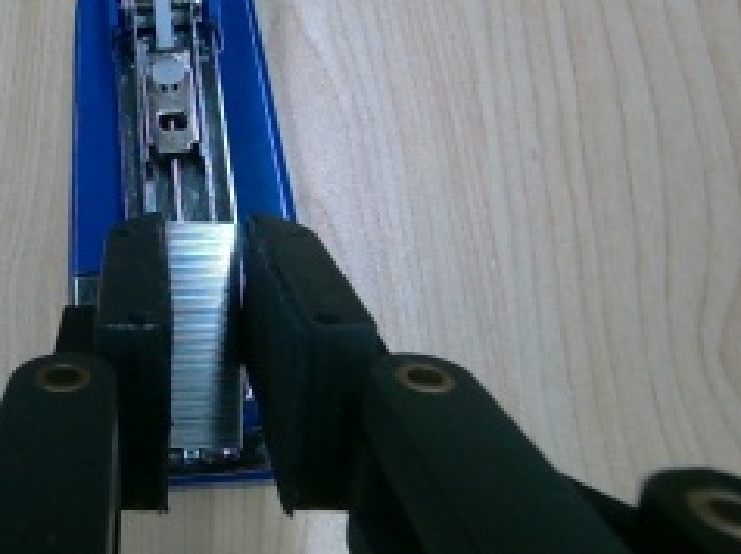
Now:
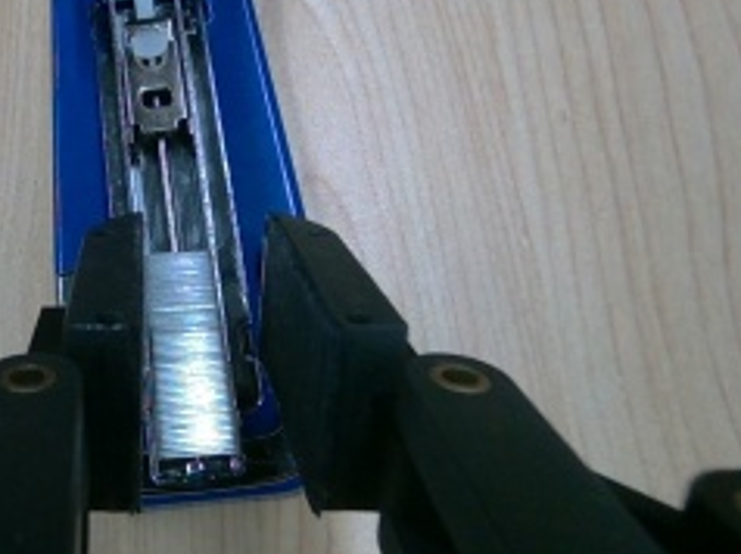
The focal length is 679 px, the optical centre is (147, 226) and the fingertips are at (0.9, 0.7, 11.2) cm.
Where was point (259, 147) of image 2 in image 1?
[261, 168]
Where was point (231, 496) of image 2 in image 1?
[221, 484]
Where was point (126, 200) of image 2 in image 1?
[141, 211]
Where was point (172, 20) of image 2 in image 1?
[190, 51]
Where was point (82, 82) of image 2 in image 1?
[103, 101]
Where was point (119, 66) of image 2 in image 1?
[140, 90]
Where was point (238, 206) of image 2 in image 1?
[240, 222]
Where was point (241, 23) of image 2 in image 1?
[248, 52]
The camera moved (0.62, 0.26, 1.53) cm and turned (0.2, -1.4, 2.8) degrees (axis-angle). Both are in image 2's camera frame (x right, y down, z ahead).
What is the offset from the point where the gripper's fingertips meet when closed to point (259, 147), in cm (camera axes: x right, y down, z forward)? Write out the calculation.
Match in image 1: (261, 168)
Lens distortion: small
With the camera's turn undone = (261, 168) rotated by (-0.2, 1.4, -2.8) degrees = (275, 164)
Parallax in y = 164 − 147 = 17 px
Pixels from centre = 164 − 226 = -62 px
Depth = (focal length × move down − pixels from centre × move ahead) / parallax = (679 × 0.26 − (-62) × 1.53) / 17 = (176.54 − (-94.86)) / 17 = 271.4 / 17 = 16.0 cm
Right of the camera = (x − centre x) × depth / focal length = (259 − 147) × 16.0 / 679 = 2.6 cm
Down from the camera = (y − centre y) × depth / focal length = (147 − 226) × 16.0 / 679 = -1.9 cm
Offset = (right, down, depth) − fingertips = (2.6, -1.9, 16.0) − (0.9, 0.7, 11.2) = (1.7, -2.6, 4.8) cm
If I closed now, would that point be between the fingertips? no
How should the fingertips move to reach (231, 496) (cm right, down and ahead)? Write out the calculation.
Match in image 1: (221, 484)
Lens distortion: small
With the camera's turn undone = (221, 484) rotated by (-0.2, 1.4, -2.8) degrees = (251, 483)
Parallax in x = 251 − 231 = 20 px
Pixels from centre = 251 − 147 = 104 px
Depth = (focal length × move right − pixels from centre × move ahead) / parallax = (679 × 0.62 − 104 × 1.53) / 20 = (420.98 − 159.12) / 20 = 261.86 / 20 = 13.1 cm
Right of the camera = (x − centre x) × depth / focal length = (231 − 147) × 13.1 / 679 = 1.6 cm
Down from the camera = (y − centre y) × depth / focal length = (496 − 226) × 13.1 / 679 = 5.2 cm
Offset = (right, down, depth) − fingertips = (1.6, 5.2, 13.1) − (0.9, 0.7, 11.2) = (0.7, 4.5, 1.9) cm
If I closed now, would that point be between the fingertips? no
